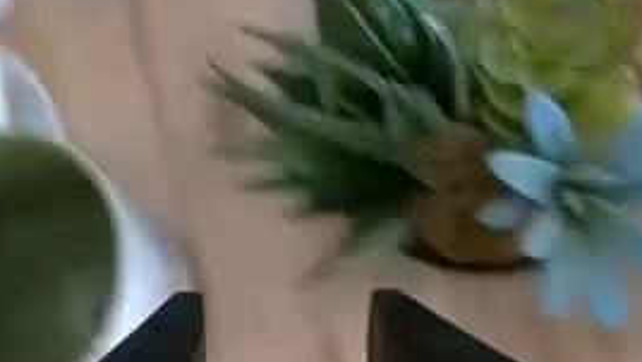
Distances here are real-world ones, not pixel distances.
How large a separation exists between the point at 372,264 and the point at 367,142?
0.311 feet

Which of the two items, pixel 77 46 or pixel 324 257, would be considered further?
pixel 77 46

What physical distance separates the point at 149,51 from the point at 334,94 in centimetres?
15.0

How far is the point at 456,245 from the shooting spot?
0.227 m

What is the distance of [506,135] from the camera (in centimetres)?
22.2

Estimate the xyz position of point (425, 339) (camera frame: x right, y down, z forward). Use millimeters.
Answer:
(11, 18, 90)

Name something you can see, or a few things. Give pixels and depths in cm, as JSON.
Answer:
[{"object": "plant", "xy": [470, 118], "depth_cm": 22.8}]

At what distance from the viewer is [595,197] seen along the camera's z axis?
0.219 meters

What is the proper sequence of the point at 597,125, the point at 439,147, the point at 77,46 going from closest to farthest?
the point at 439,147, the point at 597,125, the point at 77,46

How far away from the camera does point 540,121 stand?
21.6cm

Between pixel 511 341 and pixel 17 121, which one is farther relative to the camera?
pixel 511 341

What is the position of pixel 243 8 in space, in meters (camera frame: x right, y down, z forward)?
(-0.035, -0.076, 0.341)

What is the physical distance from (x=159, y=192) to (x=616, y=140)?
0.178 meters

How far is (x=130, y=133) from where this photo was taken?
0.326m

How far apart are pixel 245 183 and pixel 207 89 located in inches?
1.83

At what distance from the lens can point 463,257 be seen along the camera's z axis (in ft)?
0.770

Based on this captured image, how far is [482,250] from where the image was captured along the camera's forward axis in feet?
0.754

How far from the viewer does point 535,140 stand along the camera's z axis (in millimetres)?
217
